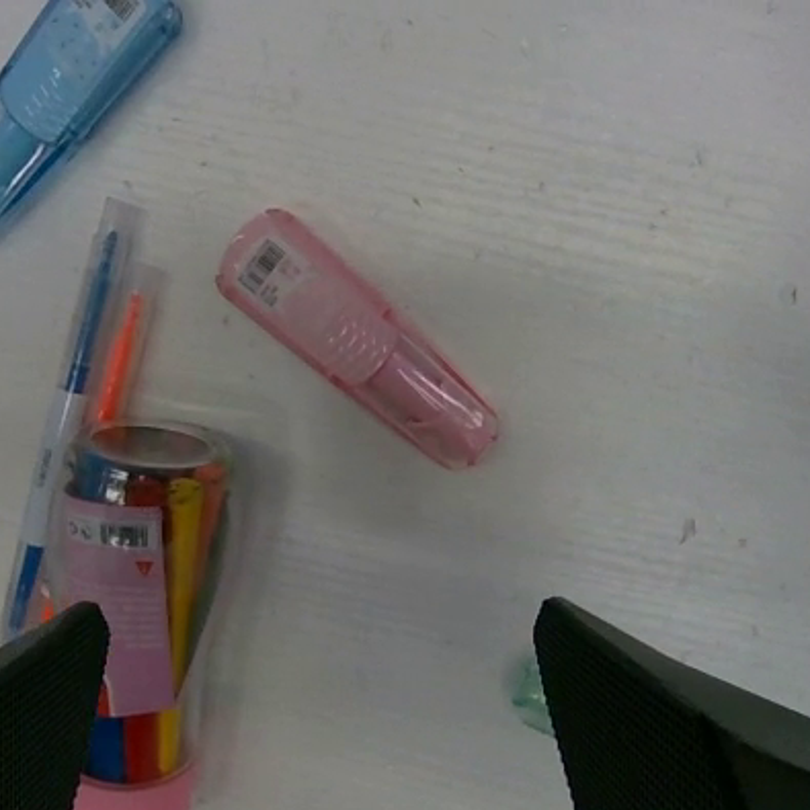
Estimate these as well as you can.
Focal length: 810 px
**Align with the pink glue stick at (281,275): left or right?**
left

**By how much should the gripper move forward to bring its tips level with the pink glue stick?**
roughly 3.6 inches

